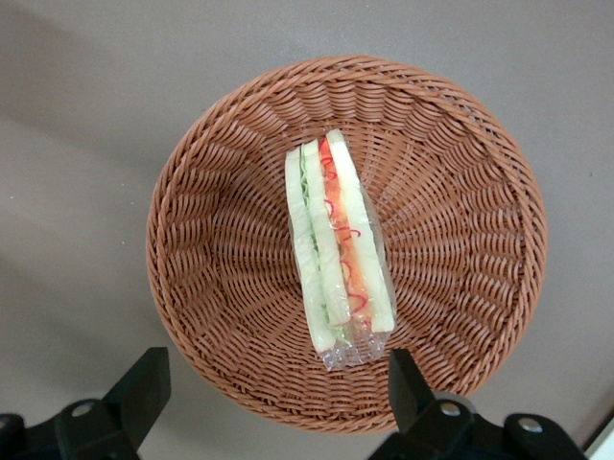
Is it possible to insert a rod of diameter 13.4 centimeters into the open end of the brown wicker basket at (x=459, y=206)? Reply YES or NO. YES
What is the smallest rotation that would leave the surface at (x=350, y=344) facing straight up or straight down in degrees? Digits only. 17
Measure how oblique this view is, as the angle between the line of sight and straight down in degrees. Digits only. 15
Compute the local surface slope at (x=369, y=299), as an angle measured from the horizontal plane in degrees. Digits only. 38
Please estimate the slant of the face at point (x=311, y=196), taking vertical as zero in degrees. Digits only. 39
